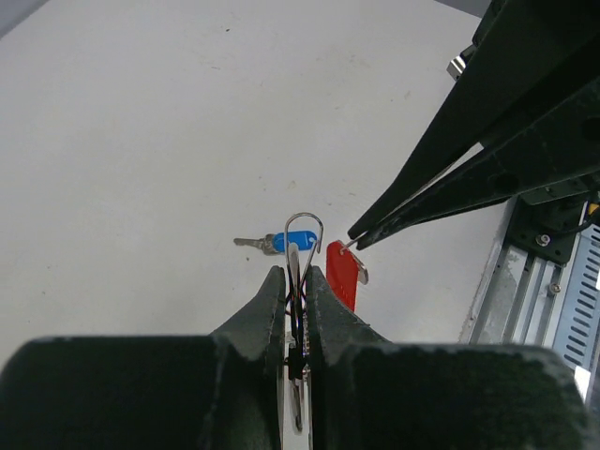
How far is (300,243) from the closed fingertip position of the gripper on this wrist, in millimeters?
250

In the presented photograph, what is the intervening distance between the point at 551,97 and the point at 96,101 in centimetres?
51.1

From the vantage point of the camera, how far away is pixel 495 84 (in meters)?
0.111

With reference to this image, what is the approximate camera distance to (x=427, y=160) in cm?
14.2

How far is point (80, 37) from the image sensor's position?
1.677ft

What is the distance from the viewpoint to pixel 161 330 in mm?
364

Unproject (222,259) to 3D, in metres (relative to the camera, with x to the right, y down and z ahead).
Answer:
(-0.083, 0.033, 0.395)

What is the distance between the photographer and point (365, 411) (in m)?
0.031

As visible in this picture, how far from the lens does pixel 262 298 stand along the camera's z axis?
105mm

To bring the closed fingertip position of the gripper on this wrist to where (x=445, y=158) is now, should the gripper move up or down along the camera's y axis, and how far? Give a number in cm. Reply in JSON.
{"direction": "up", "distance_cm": 4.4}

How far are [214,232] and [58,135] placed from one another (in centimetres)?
23.8

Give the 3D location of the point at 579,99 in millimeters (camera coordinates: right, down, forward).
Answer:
(72, -33, 94)

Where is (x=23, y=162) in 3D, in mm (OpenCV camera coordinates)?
(-327, -78, 430)

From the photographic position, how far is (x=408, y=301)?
0.385 meters

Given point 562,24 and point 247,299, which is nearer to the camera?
point 562,24

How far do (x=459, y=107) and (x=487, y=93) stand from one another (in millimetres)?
11

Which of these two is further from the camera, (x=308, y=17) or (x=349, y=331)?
(x=308, y=17)

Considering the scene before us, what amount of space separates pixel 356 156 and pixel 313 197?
7.9cm

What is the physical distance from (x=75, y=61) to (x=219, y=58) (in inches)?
7.67

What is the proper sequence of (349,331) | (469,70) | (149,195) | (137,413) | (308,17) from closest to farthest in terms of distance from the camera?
(137,413)
(349,331)
(469,70)
(149,195)
(308,17)

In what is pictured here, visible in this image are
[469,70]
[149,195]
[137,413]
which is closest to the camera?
[137,413]

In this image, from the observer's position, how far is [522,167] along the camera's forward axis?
117 millimetres

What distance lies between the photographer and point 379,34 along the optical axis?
1.755 ft

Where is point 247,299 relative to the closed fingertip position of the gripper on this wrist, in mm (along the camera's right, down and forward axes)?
(-55, 55, 230)

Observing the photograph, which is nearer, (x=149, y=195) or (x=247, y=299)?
(x=247, y=299)

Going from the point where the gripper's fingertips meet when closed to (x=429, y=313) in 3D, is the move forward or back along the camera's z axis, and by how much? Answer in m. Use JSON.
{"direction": "forward", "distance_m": 0.232}
